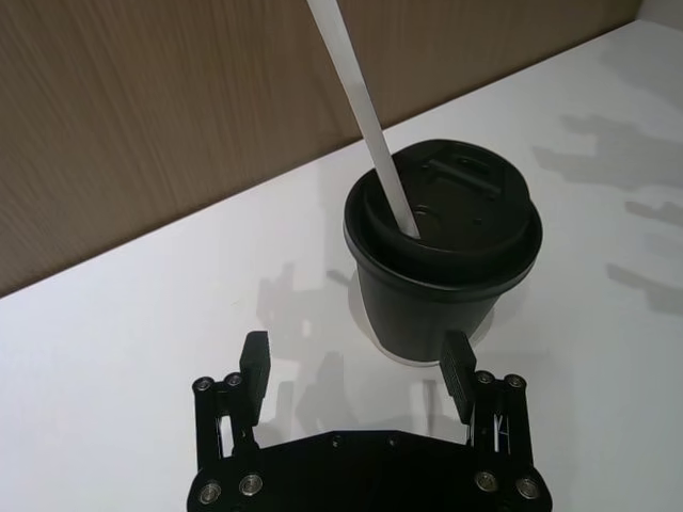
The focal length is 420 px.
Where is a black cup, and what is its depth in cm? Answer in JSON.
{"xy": [432, 285], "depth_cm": 16.8}
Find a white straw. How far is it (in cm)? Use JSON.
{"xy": [376, 141], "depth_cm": 15.8}
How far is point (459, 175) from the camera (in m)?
0.197
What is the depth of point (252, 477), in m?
0.113
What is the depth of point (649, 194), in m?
0.358
